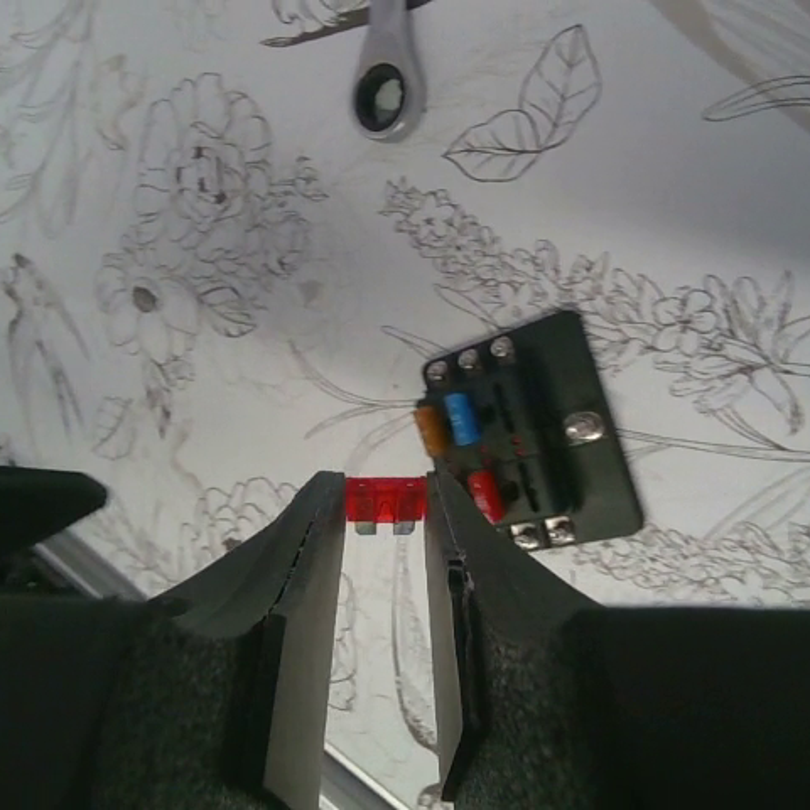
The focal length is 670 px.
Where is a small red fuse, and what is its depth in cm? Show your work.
Pixel: (387, 498)
Opposite edges: (385, 479), (386, 524)
Span in pixels = sqrt((386 - 385)^2 + (524 - 479)^2) = 45 px
Physical span ≈ 1.1 cm
Depth = focal length * physical span / span in pixels = 670 * 1.1 / 45 = 16.4 cm
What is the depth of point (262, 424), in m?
0.347
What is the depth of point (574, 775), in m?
0.052
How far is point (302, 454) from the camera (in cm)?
33.3
